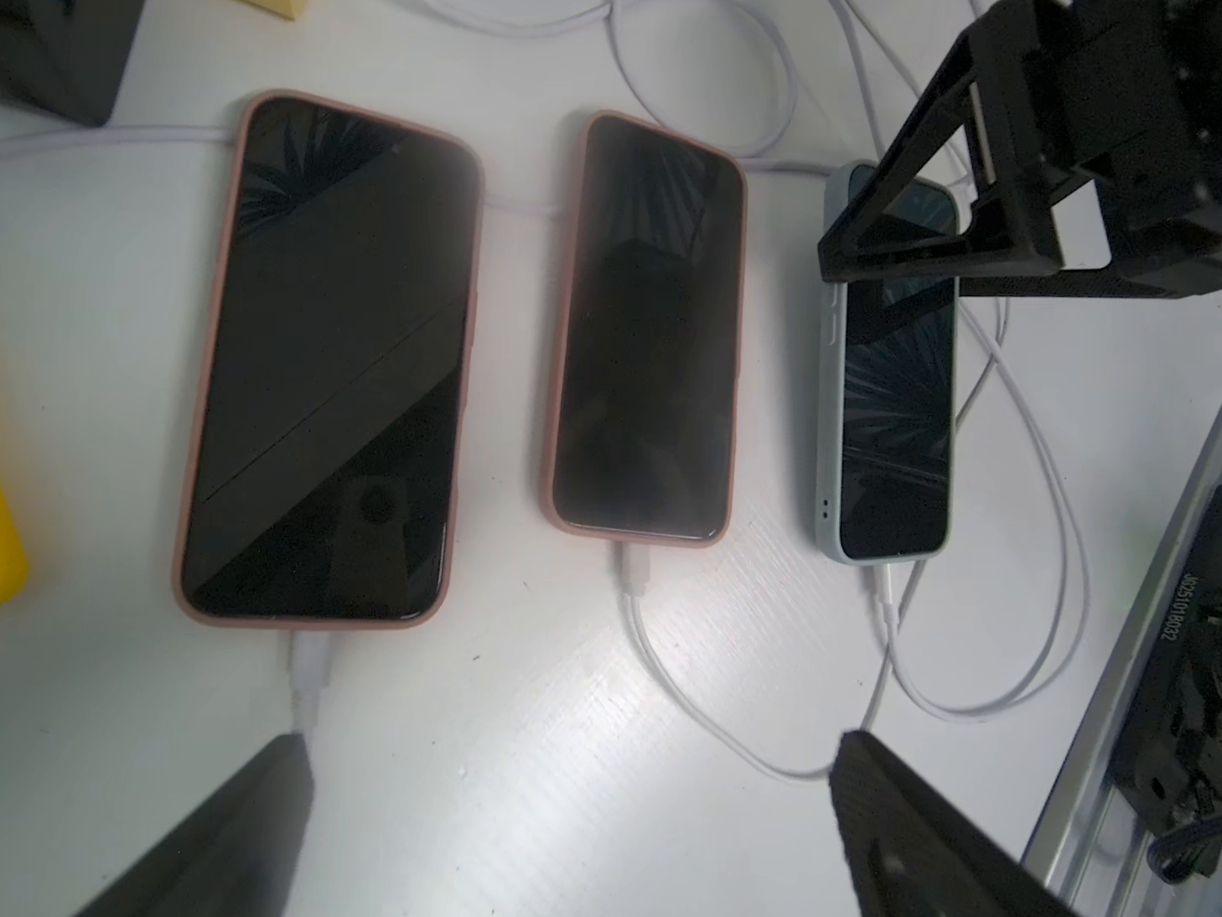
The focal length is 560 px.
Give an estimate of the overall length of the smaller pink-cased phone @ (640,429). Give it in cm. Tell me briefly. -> 14.9 cm, roughly.
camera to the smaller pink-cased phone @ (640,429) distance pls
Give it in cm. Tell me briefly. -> The depth is 20.2 cm.
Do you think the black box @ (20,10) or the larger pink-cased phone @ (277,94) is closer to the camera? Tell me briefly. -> The black box is nearer.
